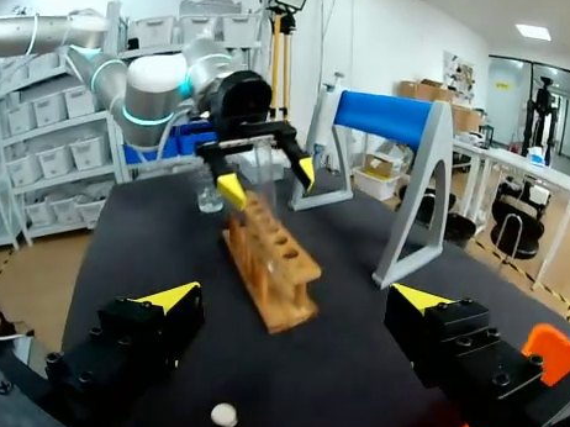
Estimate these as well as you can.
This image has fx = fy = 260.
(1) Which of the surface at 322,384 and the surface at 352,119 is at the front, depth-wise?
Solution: surface at 322,384
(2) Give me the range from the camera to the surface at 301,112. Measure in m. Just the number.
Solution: 2.65
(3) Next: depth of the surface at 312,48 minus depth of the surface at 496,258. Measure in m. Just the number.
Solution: 0.88
